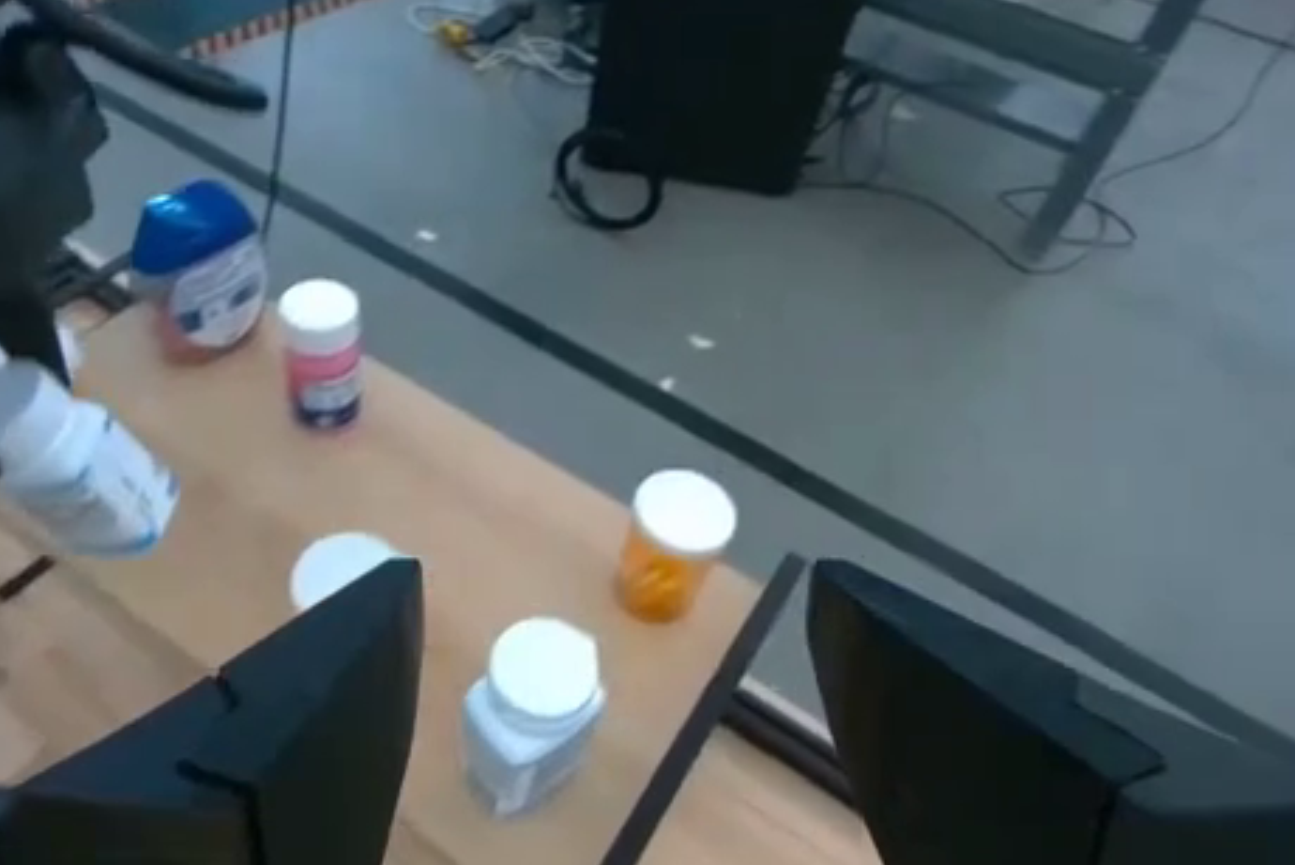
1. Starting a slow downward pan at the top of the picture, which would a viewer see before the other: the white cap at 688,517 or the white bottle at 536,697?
the white cap
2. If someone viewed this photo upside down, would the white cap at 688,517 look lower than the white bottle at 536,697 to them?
yes
